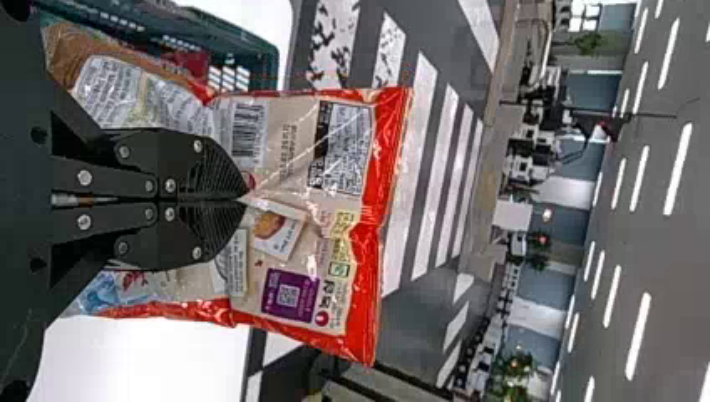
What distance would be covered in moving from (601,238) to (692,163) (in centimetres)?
576.9

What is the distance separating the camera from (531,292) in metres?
13.142

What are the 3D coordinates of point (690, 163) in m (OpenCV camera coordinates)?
(4.263, -0.458, 4.575)

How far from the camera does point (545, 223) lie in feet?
42.946

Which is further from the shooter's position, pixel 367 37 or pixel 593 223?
pixel 593 223

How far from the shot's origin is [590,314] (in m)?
9.062

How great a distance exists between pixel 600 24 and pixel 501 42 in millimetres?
8701

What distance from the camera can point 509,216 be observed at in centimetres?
823.9

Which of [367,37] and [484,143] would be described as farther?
[484,143]

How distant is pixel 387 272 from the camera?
11.271ft

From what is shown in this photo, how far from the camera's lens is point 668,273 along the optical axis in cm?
450.5

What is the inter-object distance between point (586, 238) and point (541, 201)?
1888mm

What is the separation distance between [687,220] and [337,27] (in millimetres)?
4842

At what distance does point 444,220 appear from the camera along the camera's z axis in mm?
4878

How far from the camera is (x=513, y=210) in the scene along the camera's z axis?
26.796 ft

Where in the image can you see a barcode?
[248,133]

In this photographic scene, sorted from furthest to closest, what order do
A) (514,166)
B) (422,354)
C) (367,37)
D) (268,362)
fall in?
(514,166) → (422,354) → (367,37) → (268,362)

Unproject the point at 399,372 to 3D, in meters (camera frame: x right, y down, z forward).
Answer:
(0.331, 1.303, 2.714)
